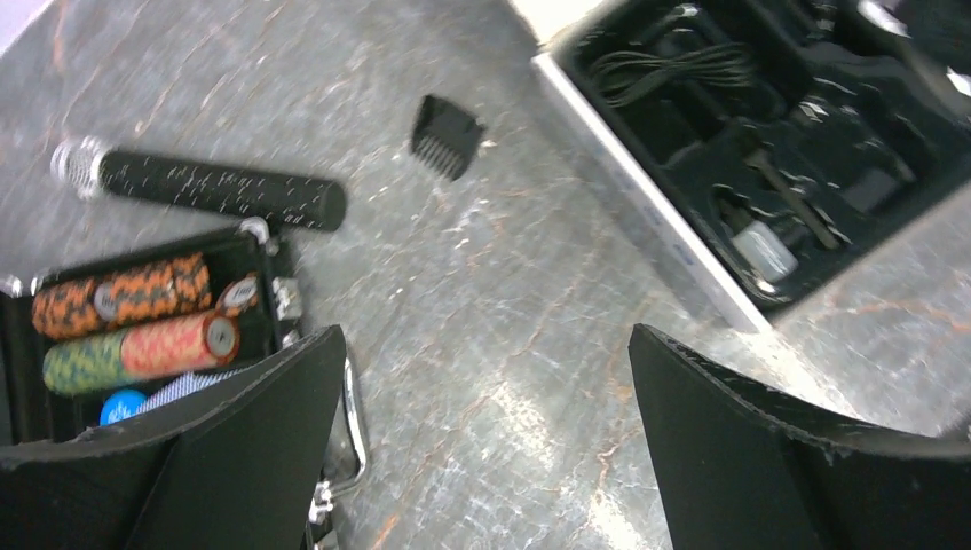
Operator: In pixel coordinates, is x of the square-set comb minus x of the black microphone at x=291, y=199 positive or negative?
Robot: Positive
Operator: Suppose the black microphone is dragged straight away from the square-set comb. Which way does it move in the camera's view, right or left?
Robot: Left
